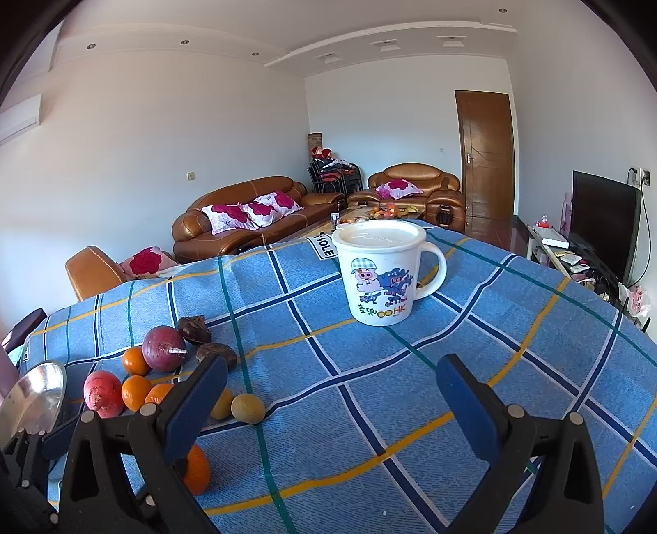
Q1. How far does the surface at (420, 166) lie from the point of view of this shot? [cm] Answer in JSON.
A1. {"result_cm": 325.7}

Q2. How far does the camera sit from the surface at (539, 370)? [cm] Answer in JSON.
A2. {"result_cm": 15.3}

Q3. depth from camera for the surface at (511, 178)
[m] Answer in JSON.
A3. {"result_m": 2.967}

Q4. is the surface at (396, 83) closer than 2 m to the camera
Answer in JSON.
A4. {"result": false}

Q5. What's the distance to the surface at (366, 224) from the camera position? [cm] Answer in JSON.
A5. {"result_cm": 29.6}

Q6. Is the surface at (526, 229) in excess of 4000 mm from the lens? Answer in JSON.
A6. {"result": false}

